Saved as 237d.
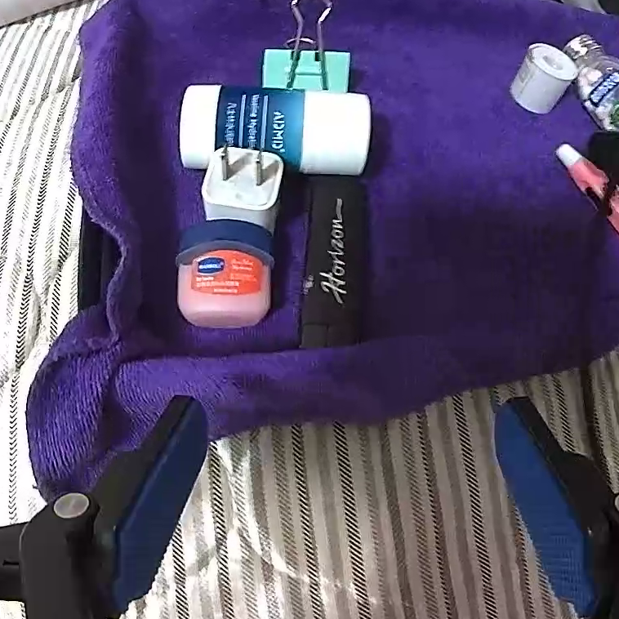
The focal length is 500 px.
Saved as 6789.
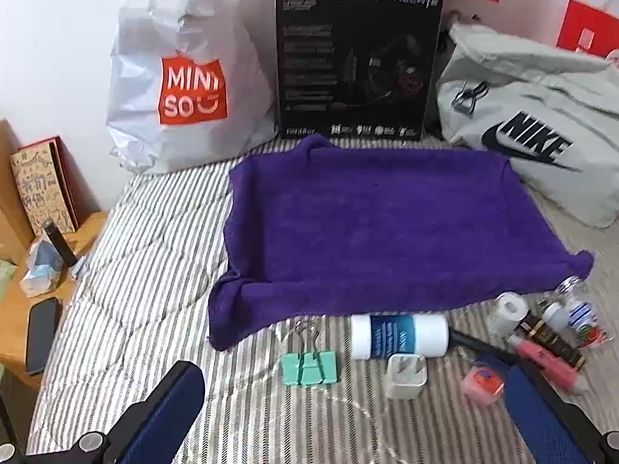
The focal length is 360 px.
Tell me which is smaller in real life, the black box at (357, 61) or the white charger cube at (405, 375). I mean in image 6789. the white charger cube
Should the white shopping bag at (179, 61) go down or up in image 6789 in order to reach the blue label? down
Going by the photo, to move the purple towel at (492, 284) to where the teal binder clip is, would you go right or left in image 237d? left
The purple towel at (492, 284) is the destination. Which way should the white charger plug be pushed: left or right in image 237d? right
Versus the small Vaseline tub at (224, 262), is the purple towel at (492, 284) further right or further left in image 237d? right
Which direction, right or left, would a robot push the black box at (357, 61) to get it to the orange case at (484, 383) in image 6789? right
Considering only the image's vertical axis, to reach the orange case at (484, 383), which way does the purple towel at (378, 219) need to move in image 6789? down
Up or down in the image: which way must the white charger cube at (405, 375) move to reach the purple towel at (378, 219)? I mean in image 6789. up
